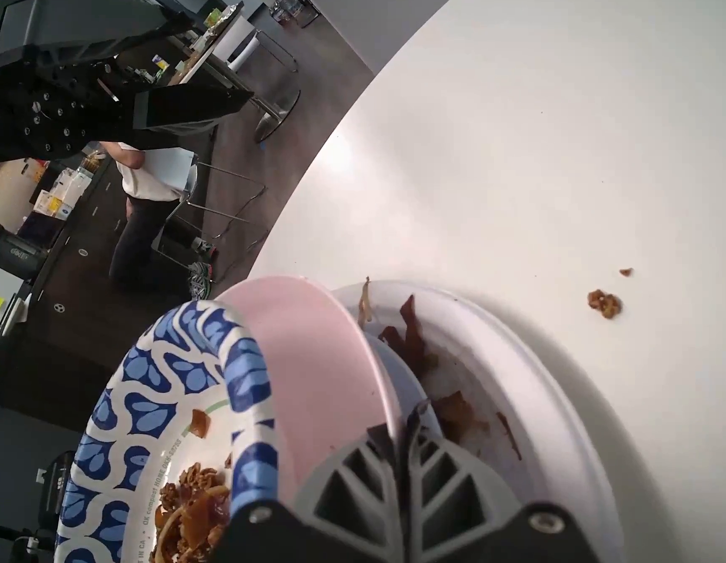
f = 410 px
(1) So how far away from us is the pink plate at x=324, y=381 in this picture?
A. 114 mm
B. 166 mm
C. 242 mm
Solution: B. 166 mm
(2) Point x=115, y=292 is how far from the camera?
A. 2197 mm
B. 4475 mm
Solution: A. 2197 mm
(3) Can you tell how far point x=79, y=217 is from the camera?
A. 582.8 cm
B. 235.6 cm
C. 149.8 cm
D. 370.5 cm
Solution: B. 235.6 cm
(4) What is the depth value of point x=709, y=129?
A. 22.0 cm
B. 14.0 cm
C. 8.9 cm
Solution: B. 14.0 cm
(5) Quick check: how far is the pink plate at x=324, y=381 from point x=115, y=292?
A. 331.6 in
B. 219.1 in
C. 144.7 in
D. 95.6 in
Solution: D. 95.6 in
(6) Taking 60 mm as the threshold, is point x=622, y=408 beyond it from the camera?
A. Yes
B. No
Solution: A. Yes
